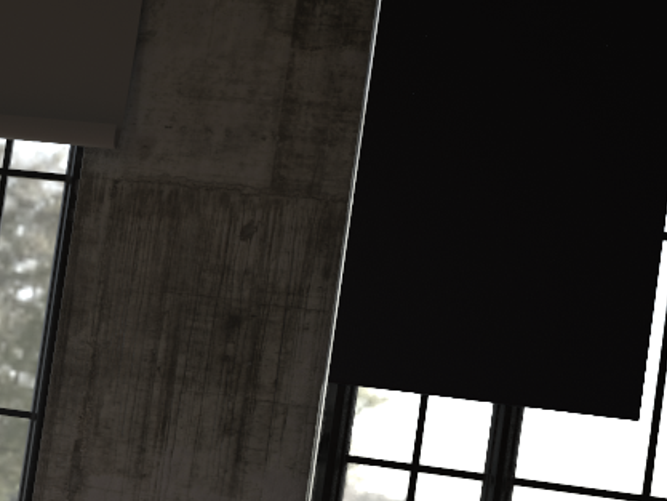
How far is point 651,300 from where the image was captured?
571cm

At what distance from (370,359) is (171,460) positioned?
906mm

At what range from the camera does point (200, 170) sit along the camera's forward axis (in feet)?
19.6

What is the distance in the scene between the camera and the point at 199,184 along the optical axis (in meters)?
5.96

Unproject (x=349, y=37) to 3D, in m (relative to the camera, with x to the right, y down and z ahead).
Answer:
(0.06, -0.86, 6.02)

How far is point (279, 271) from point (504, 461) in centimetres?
119

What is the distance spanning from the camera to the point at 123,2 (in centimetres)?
610

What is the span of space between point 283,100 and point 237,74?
0.75 ft

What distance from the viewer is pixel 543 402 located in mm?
5676

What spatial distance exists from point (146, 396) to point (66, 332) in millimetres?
443

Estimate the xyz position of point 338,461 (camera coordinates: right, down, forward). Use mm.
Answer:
(24, 856, 5761)

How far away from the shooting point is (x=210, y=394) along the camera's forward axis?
578 centimetres

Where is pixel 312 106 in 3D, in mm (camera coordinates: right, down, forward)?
(-92, -584, 5975)

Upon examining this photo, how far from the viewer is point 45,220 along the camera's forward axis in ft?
20.0

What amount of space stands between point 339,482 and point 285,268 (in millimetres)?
903

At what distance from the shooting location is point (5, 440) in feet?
19.5

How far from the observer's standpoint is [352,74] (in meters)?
5.98

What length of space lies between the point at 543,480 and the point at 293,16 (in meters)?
2.15
